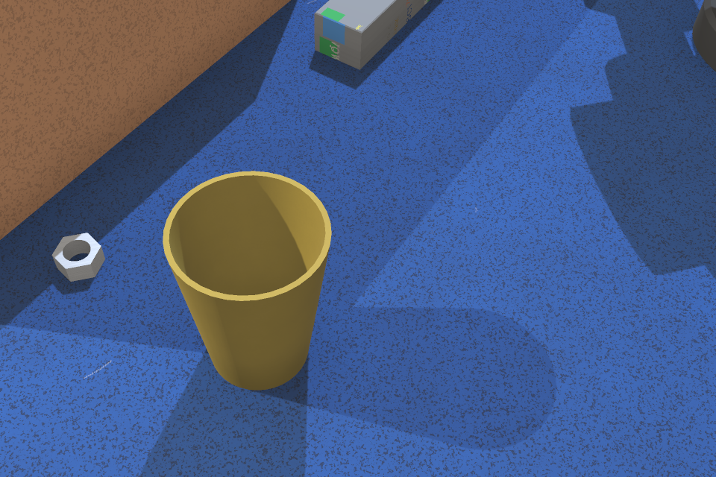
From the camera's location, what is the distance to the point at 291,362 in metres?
0.465

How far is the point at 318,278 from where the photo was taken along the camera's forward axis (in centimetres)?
41.2

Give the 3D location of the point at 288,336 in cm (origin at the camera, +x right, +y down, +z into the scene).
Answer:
(-3.6, 5.1, 43.3)

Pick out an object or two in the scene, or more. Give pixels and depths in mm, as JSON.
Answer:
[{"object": "cup", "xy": [250, 257], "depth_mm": 479}]

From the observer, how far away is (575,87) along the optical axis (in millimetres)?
654

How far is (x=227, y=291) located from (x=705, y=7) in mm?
452

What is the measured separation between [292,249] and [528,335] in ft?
0.508

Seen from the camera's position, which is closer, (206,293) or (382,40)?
(206,293)

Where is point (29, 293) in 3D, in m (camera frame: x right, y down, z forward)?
(-0.201, 0.034, 0.515)

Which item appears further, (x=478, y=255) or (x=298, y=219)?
(x=478, y=255)

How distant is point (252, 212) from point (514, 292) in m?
0.179

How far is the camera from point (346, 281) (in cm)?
52.9

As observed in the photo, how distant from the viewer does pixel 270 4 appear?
68.7cm

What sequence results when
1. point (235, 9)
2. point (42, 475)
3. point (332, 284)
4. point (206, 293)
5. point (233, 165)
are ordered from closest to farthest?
point (206, 293) → point (42, 475) → point (332, 284) → point (233, 165) → point (235, 9)

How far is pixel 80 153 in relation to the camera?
1.866 ft

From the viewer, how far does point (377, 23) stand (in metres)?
0.645

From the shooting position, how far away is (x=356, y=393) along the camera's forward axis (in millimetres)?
480

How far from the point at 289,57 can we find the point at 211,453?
13.17 inches
